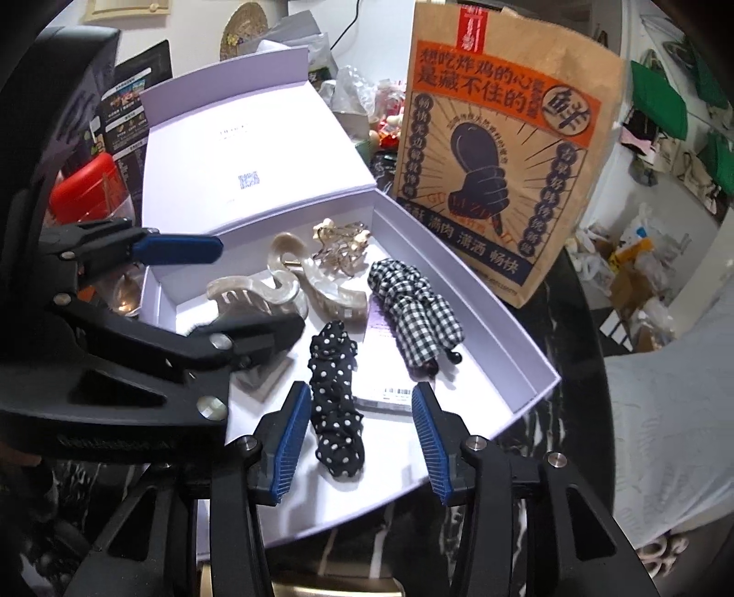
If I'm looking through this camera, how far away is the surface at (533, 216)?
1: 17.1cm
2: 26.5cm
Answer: 1
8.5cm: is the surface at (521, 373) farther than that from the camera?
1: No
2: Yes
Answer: 2
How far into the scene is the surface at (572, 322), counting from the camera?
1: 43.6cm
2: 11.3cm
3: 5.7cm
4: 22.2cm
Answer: 4
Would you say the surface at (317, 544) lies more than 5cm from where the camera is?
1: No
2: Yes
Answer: 2
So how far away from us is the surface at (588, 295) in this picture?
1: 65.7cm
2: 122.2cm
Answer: 2
